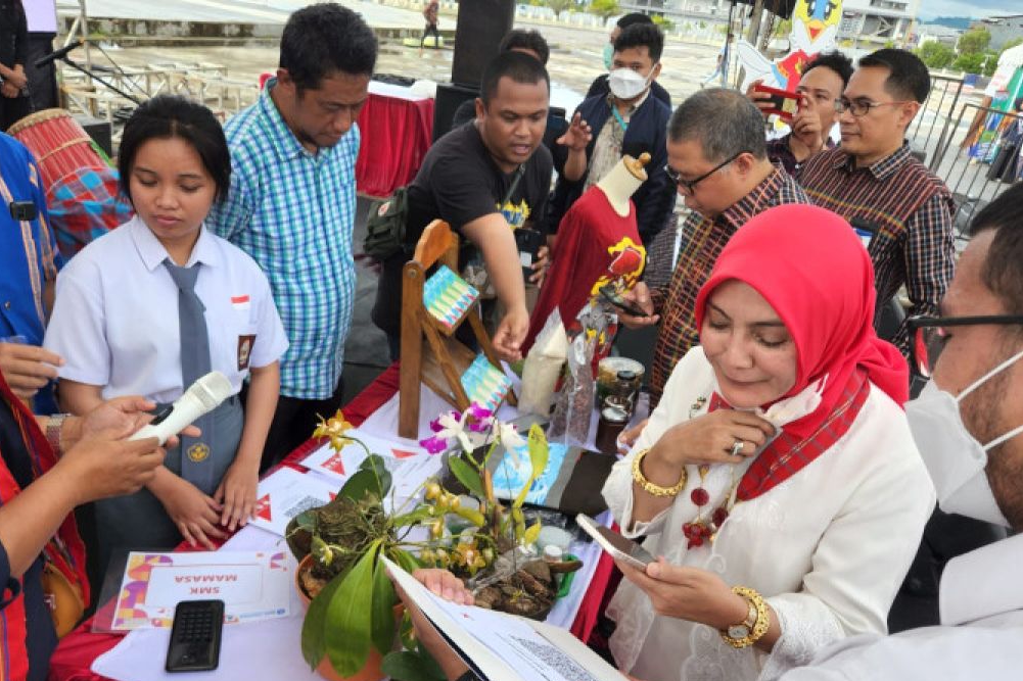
### What's the depth of the man wearing eyeglasses @ <714, 208> in this frame? Measure in m.
1.48 m

### Which is further off, the woman wearing mask @ <770, 469> or the open booklet?
The woman wearing mask

